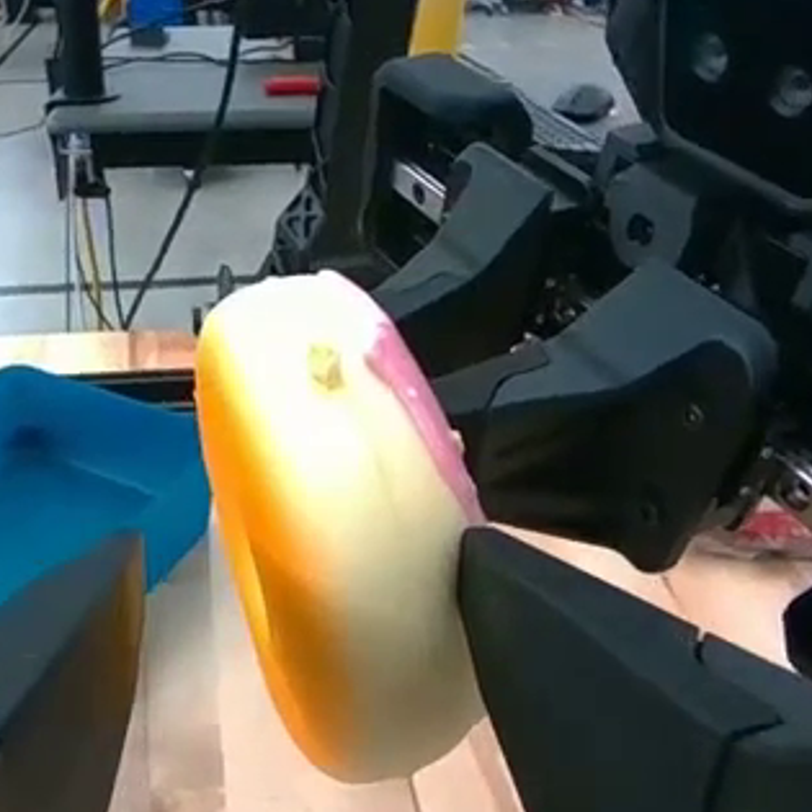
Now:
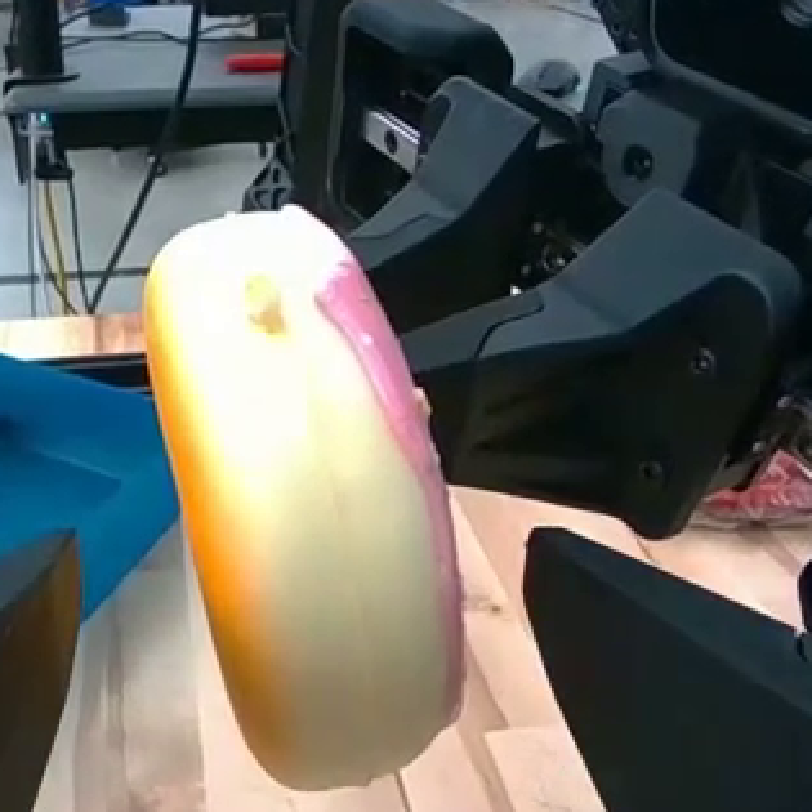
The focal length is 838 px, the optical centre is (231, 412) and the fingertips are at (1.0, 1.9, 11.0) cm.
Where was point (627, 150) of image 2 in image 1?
[631, 218]
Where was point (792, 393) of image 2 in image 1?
[774, 445]
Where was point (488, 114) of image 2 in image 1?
[506, 181]
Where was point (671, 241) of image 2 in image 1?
[663, 307]
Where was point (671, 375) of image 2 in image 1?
[665, 426]
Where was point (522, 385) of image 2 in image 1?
[528, 432]
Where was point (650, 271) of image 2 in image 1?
[645, 333]
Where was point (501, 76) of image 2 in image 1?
[521, 139]
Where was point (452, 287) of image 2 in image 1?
[470, 333]
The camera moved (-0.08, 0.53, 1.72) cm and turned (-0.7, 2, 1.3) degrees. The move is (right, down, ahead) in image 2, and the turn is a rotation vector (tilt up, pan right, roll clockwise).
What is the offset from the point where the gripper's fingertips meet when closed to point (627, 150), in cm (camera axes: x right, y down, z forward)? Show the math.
Same point in image 1: (631, 218)
Lens distortion: small
Without the rotation = (631, 218) rotated by (0.7, -2, -1.3) degrees = (592, 202)
Shift in y = 202 - 150 = 52 px
Pixels from centre = 202 - 412 = -210 px
Depth = (focal length * move down - pixels from centre * move ahead) / shift = (838 * 0.53 - (-210) * 1.72) / 52 = (444.14 - (-361.2)) / 52 = 805.34 / 52 = 15.5 cm
Right of the camera = (x - centre x) * depth / focal length = (627 - 231) * 15.5 / 838 = 7.3 cm
Down from the camera = (y - centre y) * depth / focal length = (150 - 412) * 15.5 / 838 = -4.8 cm
From the fingertips = (right, down, depth) - fingertips = (7.3, -4.8, 15.5) - (1.0, 1.9, 11.0) = (6.3, -6.7, 4.5) cm
Is that point where the fingertips would close? no
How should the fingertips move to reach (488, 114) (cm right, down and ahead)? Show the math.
Same point in image 1: (506, 181)
Lens distortion: small
Without the rotation = (506, 181) rotated by (0.7, -2, -1.3) degrees = (469, 167)
Shift in y = 167 - 114 = 53 px
Pixels from centre = 167 - 412 = -245 px
Depth = (focal length * move down - pixels from centre * move ahead) / shift = (838 * 0.53 - (-245) * 1.72) / 53 = (444.14 - (-421.4)) / 53 = 865.54 / 53 = 16.3 cm
Right of the camera = (x - centre x) * depth / focal length = (488 - 231) * 16.3 / 838 = 5.0 cm
Down from the camera = (y - centre y) * depth / focal length = (114 - 412) * 16.3 / 838 = -5.8 cm
From the fingertips = (right, down, depth) - fingertips = (5.0, -5.8, 16.3) - (1.0, 1.9, 11.0) = (4.0, -7.7, 5.3) cm
Is that point where the fingertips would close? no
